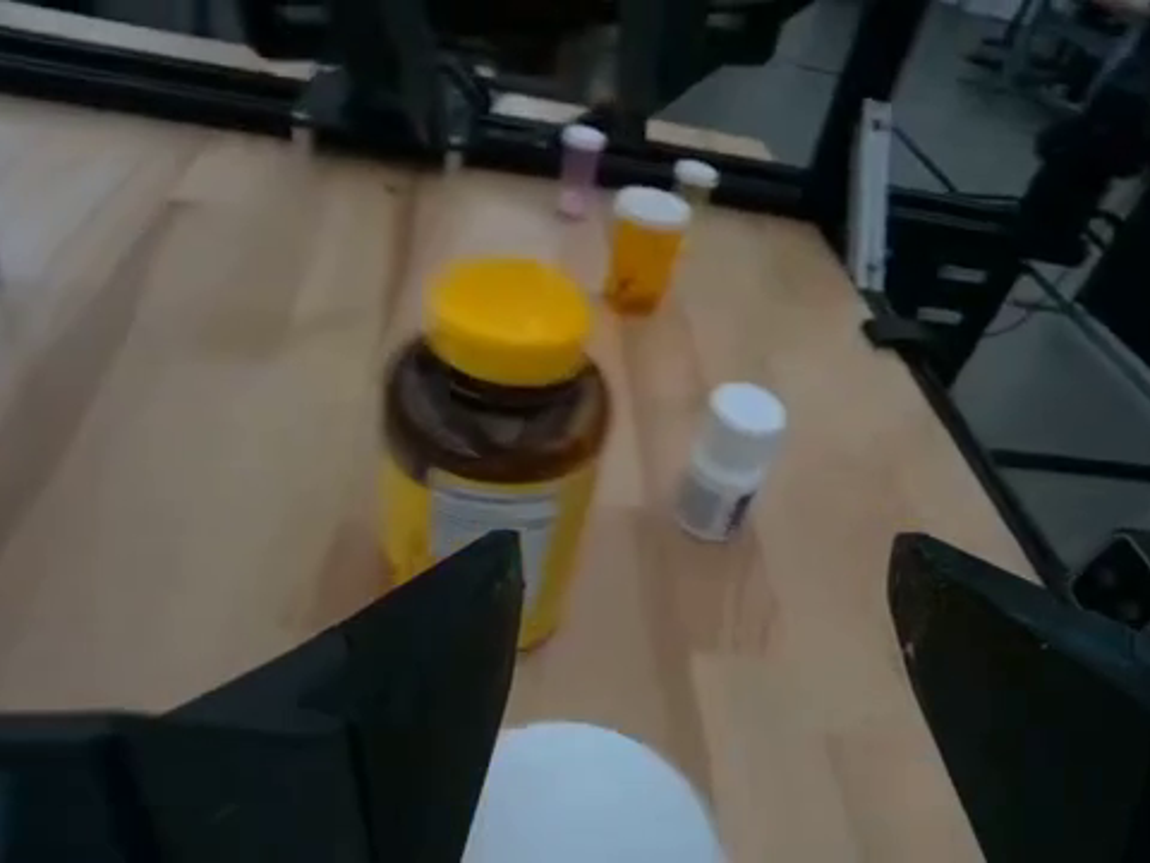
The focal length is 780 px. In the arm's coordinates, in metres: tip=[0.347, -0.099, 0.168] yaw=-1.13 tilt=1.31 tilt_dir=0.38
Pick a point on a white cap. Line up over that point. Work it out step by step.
White cap: pixel (592, 794)
Where the gripper would land: (645, 757)
Offset right in the picture ≈ -0.008 m
Offset up in the picture ≈ -0.007 m
Picture right, in the arm's axes = (cos(yaw), sin(yaw)) = (cos(-1.13), sin(-1.13)) = (0.427, -0.904)
Picture up, in the arm's axes = (-sin(yaw), cos(yaw)) = (0.904, 0.427)
Move = offset right · picture right + offset up · picture up = -0.008 · (0.427, -0.904) + (-0.007) · (0.904, 0.427) = (-0.010, 0.004) m
Goal = tip + move = (0.347, -0.099) + (-0.010, 0.004) = (0.337, -0.095) m
Distance to move = √((-0.010)² + 0.004²) = 0.011 m
Lined up to begin with (within 0.02 m)? 0.011 < 0.02, so yes
